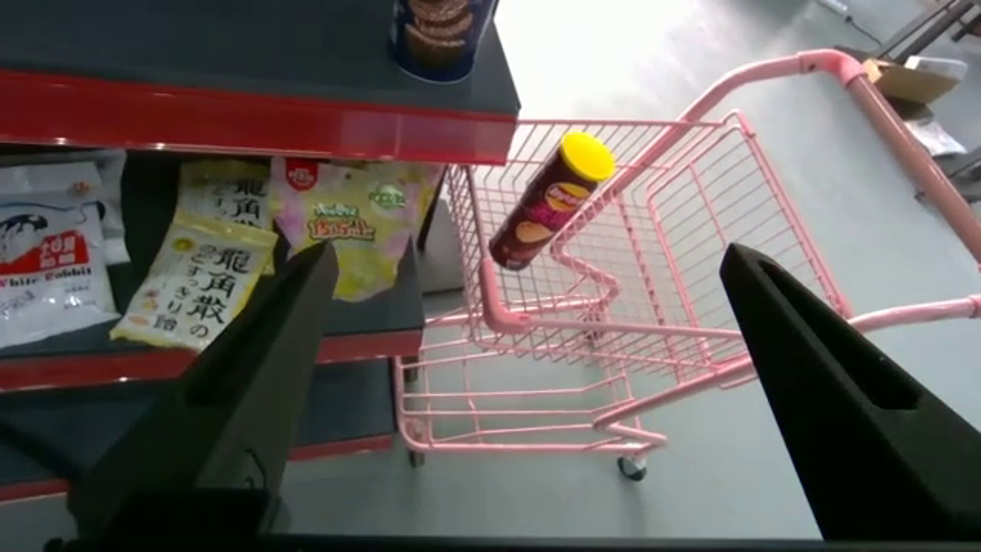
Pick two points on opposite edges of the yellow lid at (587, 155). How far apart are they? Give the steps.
Actual span: about 6.5 cm
Edge pixels: (565, 134), (608, 176)
Apparent span = sqrt((608 - 565)^2 + (176 - 134)^2) = 60 px
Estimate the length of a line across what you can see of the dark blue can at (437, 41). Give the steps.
Actual span: about 6.2 cm
Edge pixels: (390, 41), (480, 41)
Apparent span = 480 - 390 = 90 px
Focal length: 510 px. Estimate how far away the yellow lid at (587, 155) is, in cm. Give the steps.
Depth = focal length * actual span / apparent span = 510 * 6.5 / 60 = 55.2 cm
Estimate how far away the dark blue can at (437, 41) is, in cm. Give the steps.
Depth = focal length * actual span / apparent span = 510 * 6.2 / 90 = 35.1 cm
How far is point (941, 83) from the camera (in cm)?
251.6
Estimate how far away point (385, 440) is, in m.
1.034
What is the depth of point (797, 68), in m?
0.733
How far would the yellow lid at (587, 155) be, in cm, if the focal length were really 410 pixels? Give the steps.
Depth = focal length * actual span / apparent span = 410 * 6.5 / 60 = 44.4 cm
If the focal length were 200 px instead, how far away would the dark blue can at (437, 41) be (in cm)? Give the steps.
Depth = focal length * actual span / apparent span = 200 * 6.2 / 90 = 13.8 cm
